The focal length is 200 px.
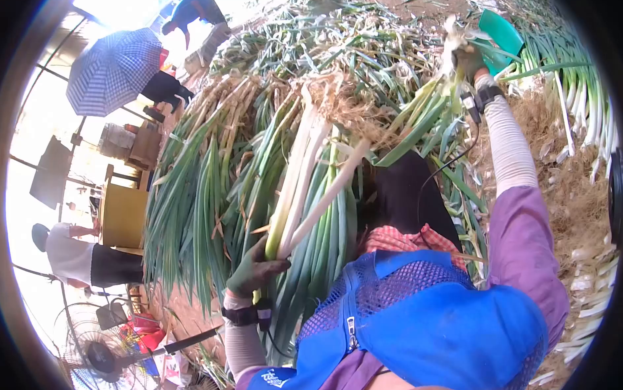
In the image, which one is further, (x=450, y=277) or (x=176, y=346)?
(x=176, y=346)

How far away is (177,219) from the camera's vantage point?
2.296 feet

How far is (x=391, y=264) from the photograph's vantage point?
0.296 metres

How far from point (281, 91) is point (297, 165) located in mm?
759

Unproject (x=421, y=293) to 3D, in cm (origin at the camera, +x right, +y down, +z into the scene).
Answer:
(13.8, 12.2, 20.6)

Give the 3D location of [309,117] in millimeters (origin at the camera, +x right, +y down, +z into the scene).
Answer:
(-5, -146, 363)

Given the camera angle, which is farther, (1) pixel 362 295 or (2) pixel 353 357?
(1) pixel 362 295

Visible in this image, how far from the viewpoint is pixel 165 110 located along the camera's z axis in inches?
86.66

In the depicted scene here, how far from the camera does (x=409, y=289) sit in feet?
0.725

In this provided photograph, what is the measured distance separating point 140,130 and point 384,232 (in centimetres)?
269.1

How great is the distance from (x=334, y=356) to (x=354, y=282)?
16.7cm

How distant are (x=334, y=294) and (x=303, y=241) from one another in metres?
0.189

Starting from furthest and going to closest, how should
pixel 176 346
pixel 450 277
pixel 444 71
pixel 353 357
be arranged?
1. pixel 176 346
2. pixel 444 71
3. pixel 450 277
4. pixel 353 357

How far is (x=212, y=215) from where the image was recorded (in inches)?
27.20

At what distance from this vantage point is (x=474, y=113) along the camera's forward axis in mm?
290

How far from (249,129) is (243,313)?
82.2 cm

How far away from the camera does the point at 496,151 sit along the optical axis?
0.247 meters

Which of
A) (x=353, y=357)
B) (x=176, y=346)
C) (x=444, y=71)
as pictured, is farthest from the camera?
(x=176, y=346)

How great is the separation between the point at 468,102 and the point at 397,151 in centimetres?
20.9

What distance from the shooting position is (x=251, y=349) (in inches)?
12.01

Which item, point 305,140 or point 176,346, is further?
point 176,346

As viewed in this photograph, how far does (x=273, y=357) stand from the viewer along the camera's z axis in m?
0.372

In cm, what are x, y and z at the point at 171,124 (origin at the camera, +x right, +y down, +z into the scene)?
(-182.8, -92.1, 207.8)
